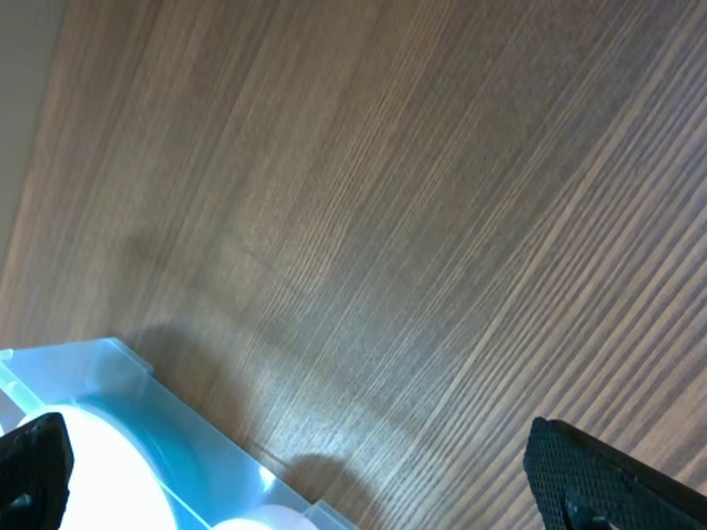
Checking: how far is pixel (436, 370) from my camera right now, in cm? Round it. Around 34 centimeters.
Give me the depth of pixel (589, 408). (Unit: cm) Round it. Around 31 centimeters.
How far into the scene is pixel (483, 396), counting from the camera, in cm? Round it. Around 33 centimeters.
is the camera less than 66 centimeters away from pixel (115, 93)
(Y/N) Y.
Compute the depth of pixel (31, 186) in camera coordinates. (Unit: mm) Around 506 millimeters.
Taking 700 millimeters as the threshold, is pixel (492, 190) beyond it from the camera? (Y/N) N.
